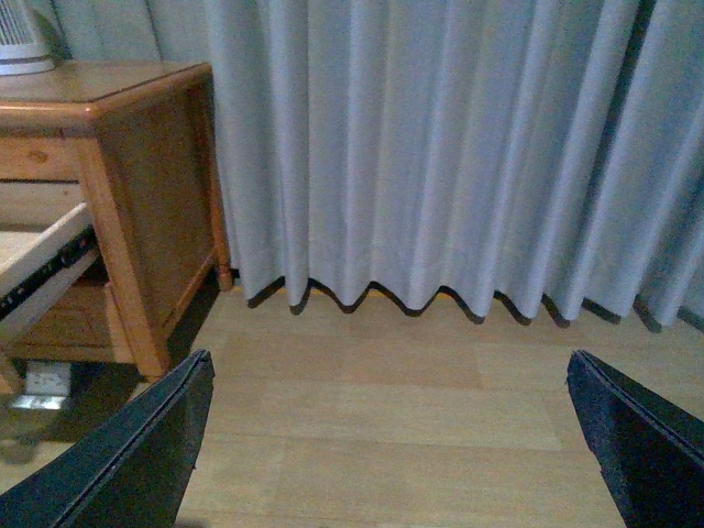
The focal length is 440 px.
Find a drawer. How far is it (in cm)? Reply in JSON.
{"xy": [30, 156], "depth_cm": 49.0}
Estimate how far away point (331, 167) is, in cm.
84.4
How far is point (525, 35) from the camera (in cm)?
66.5
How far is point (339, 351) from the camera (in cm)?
90.5
